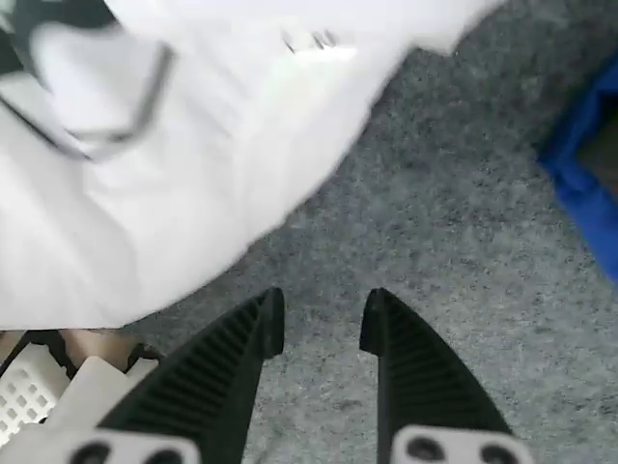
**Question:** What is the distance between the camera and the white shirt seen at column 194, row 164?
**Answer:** 7 inches

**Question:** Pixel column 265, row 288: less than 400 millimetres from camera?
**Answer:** yes

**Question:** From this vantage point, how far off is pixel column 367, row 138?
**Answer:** 7 inches

